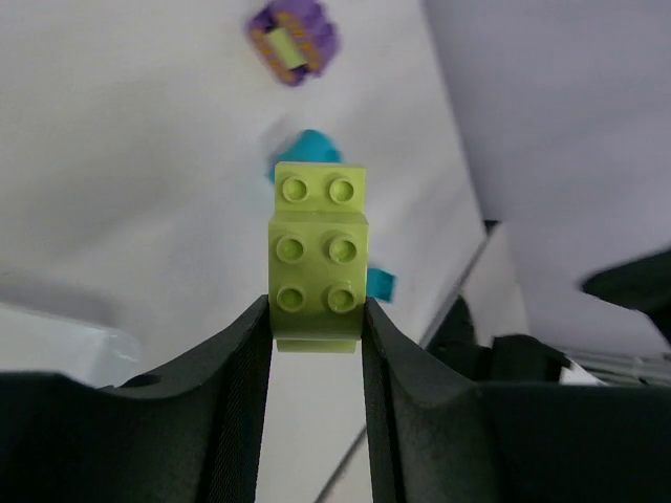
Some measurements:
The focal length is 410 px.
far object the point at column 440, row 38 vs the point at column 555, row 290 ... The point at column 555, row 290.
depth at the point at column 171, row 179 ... 289 millimeters.
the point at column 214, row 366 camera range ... 83 millimeters.
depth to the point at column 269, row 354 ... 139 millimeters.
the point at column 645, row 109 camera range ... 494 millimeters.
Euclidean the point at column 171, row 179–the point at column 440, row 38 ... 462 millimeters.
